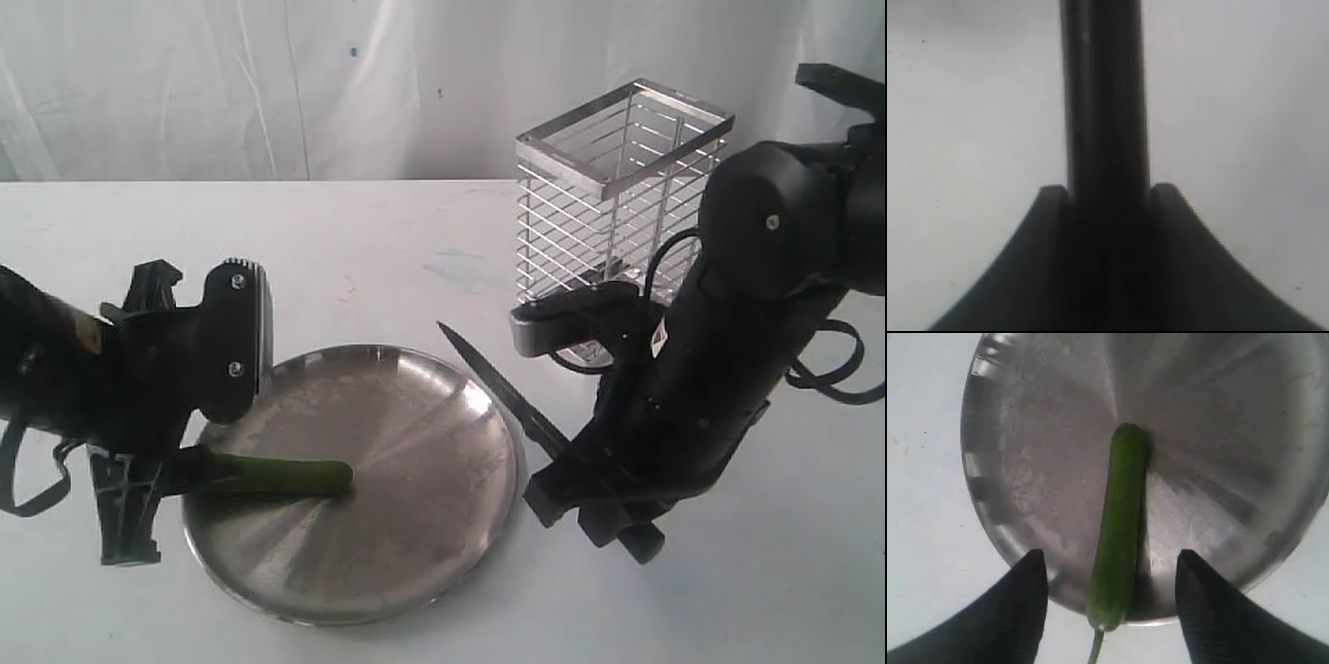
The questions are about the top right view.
Work out how far point [1210, 138] is from the camera's viewpoint. Tell me briefly.
=> About 19.9 cm from the camera.
Which one is deeper in the image, point [1045, 39] or the knife at pixel [1096, 26]? Answer in a sentence.
=> That would be point [1045, 39].
Roughly how far is the knife at pixel [1096, 26] from point [1045, 39] in the actual scene? Answer in a sentence.
=> That's roughly 9.4 cm.
